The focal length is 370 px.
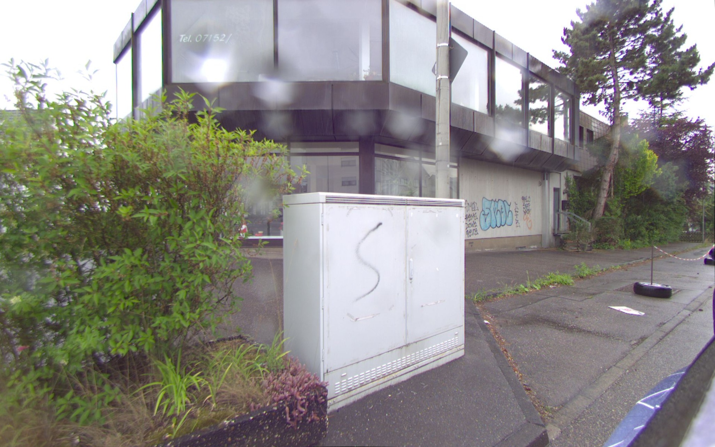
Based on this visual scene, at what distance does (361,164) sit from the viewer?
10368 millimetres

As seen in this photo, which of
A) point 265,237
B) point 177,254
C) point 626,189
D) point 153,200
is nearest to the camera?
point 153,200

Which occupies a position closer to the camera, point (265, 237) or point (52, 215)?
point (52, 215)

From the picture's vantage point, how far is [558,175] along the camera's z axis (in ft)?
61.1

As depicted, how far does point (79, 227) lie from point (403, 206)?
7.22 feet

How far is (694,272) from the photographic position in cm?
1068

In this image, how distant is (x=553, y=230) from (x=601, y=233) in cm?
224

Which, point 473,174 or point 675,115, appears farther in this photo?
point 675,115

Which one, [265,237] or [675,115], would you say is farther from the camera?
[675,115]

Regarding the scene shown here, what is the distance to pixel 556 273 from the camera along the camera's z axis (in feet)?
29.1

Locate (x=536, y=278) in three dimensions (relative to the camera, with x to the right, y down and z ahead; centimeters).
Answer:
(425, 131, 852)

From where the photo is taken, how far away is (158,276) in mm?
6913

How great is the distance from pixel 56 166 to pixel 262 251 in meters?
1.23

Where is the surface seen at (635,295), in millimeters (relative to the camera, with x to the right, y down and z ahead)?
(5431, 1413, 7109)

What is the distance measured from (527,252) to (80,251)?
1440 cm

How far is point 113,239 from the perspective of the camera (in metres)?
1.97

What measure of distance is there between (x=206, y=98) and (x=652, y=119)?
3085 centimetres

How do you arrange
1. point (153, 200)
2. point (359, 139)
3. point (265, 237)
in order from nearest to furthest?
point (153, 200) → point (265, 237) → point (359, 139)

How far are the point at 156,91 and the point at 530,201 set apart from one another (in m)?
17.6

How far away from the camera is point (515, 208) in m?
16.0

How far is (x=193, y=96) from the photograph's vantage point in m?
2.09

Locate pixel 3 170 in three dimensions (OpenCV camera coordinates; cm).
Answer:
(-145, -20, 154)

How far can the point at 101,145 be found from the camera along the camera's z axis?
72.6 inches
